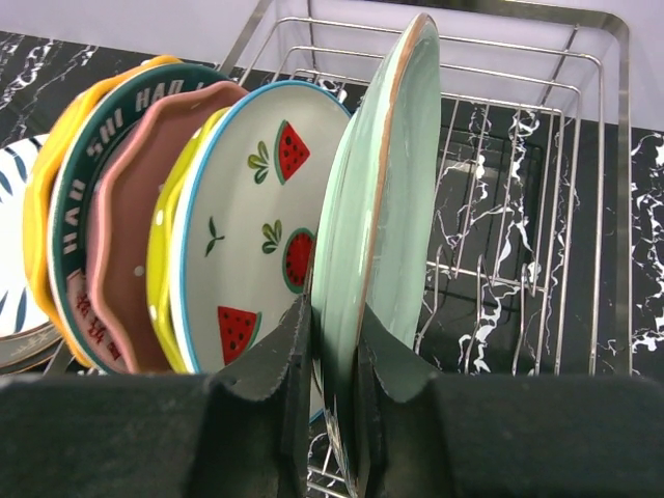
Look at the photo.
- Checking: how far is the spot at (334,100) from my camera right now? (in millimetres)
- About 252 mm from the camera.
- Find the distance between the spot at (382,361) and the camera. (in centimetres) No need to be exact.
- Depth: 9 cm.
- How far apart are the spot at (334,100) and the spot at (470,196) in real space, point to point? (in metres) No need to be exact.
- Just about 0.19 m.
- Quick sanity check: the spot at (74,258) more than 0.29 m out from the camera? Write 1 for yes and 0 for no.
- 0
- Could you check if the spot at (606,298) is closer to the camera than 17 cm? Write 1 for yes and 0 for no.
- 0
